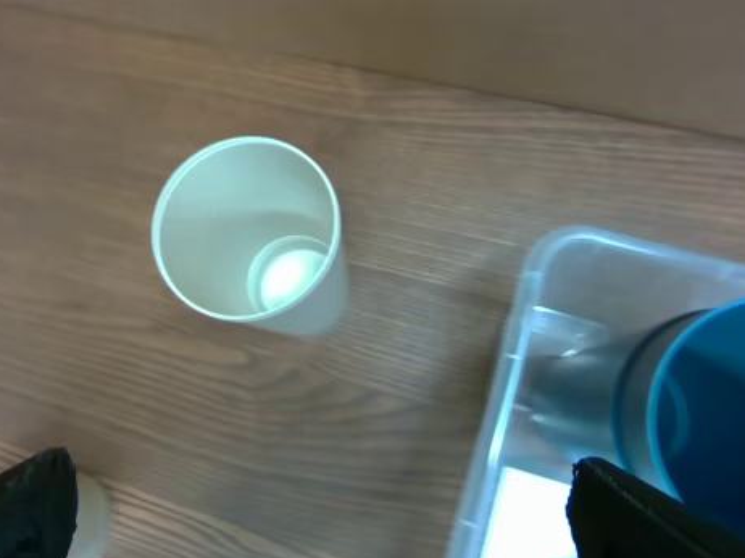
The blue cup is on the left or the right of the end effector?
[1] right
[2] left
[1] right
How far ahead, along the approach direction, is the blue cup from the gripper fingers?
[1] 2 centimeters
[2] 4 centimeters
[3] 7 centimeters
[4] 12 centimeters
[4] 12 centimeters
